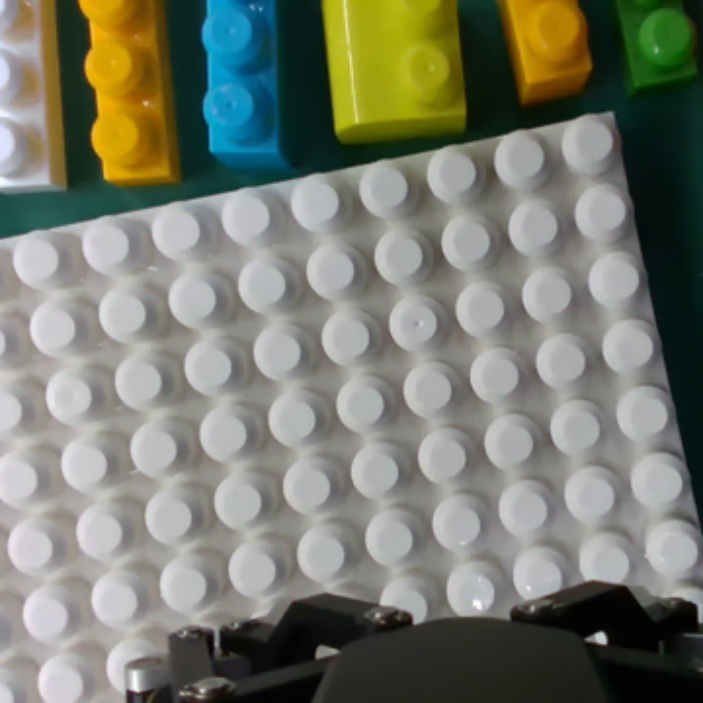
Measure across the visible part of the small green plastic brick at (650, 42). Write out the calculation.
Real size: about 3.3 cm
Edges: (624, 47), (696, 35)
Apparent size = sqrt((696 - 624)^2 + (47 - 35)^2) = 73 px
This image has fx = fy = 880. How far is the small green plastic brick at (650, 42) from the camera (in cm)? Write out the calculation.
Distance from the camera = focal length * real size / apparent size = 880 * 3.3 / 73 = 39.8 cm
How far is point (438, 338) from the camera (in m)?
0.413
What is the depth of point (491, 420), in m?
0.416
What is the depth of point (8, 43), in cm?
41.3
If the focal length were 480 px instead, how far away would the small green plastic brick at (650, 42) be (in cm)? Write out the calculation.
Distance from the camera = focal length * real size / apparent size = 480 * 3.3 / 73 = 21.7 cm
